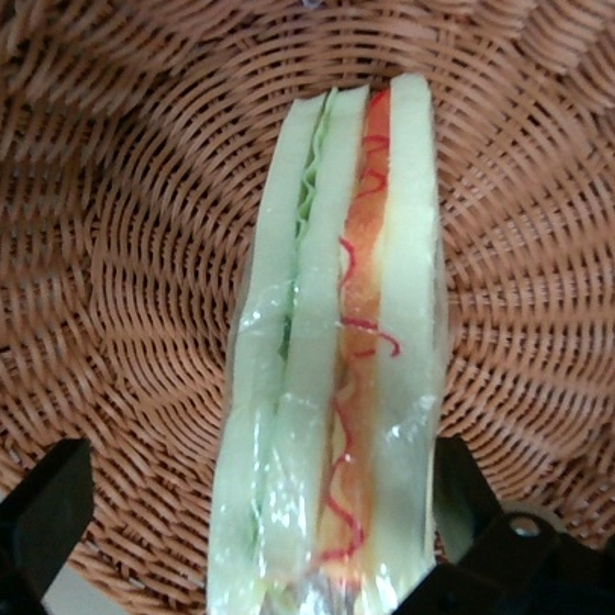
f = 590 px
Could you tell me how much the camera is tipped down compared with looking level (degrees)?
65
